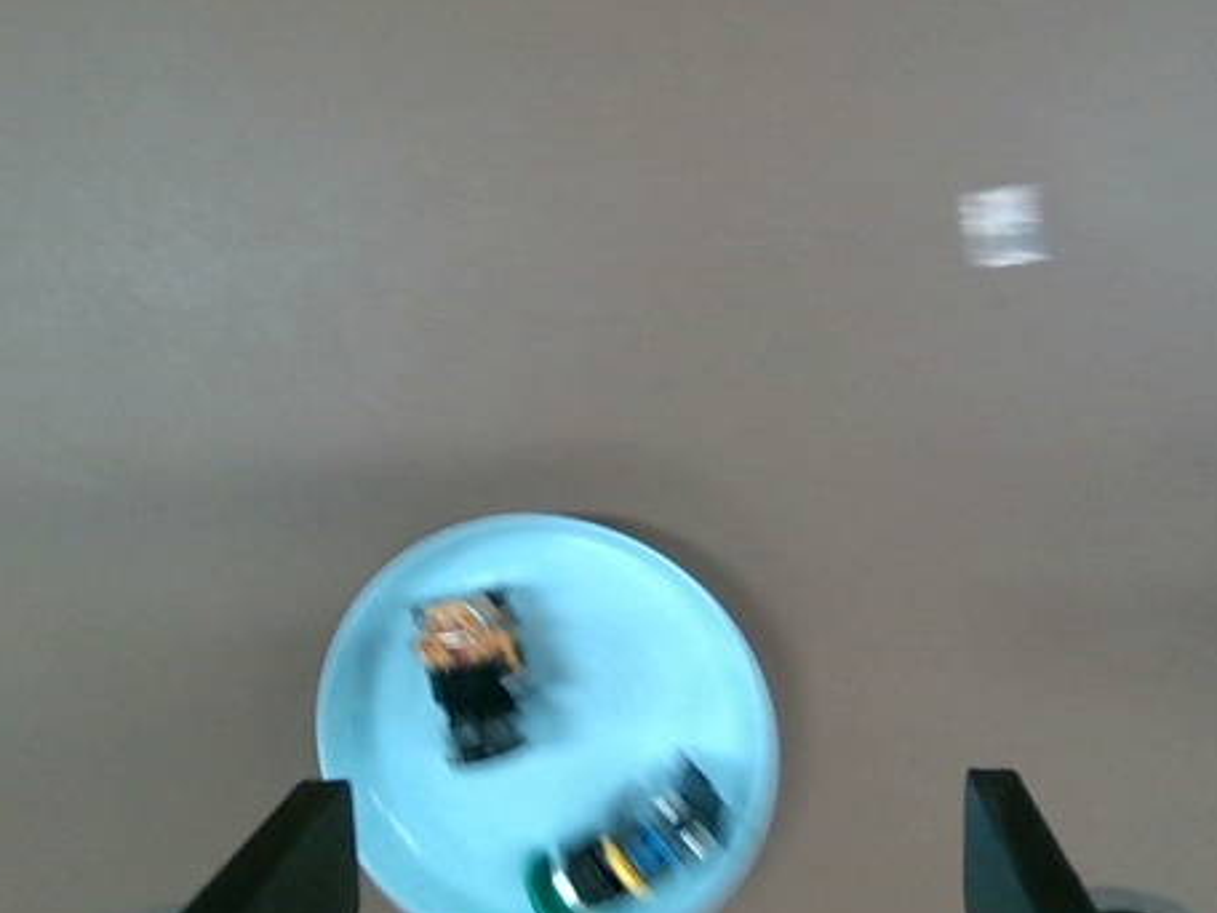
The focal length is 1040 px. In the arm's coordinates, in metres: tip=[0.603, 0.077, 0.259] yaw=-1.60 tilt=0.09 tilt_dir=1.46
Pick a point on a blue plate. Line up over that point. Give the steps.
Blue plate: at (644, 674)
Going straight down, the gripper lands at: (762, 504)
Gap right in the picture ~ -0.050 m
Gap up in the picture ~ -0.069 m
Picture right, in the arm's axes = (cos(yaw), sin(yaw)) = (cos(-1.60), sin(-1.60)) = (-0.029, -1.000)
Picture up, in the arm's axes = (-sin(yaw), cos(yaw)) = (1.000, -0.029)
Move = gap right * picture right + gap up * picture up = -0.050 * (-0.029, -1.000) + (-0.069) * (1.000, -0.029) = (-0.068, 0.052) m
Goal = tip + move = (0.603, 0.077) + (-0.068, 0.052) = (0.535, 0.129) m
Length of the move = sqrt((-0.068)**2 + 0.052**2) = 0.086 m
Lined up already (within 0.02 m)? 0.086 >= 0.02, so no
